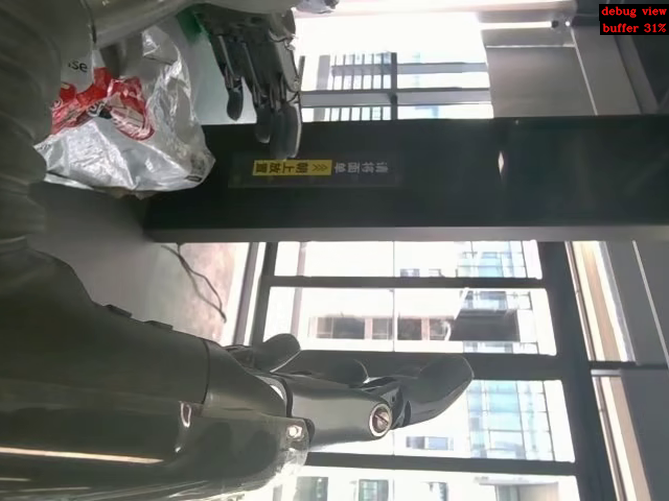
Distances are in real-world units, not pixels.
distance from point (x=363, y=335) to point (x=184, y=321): 2.92 m
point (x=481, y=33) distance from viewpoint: 3.91 m
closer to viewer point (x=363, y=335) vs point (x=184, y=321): point (x=184, y=321)
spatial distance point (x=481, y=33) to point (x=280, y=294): 2.87 m
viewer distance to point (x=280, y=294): 3.80 m
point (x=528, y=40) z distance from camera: 3.75 m
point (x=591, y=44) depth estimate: 3.52 m
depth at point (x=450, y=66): 4.00 m
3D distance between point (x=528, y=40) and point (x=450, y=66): 0.67 m
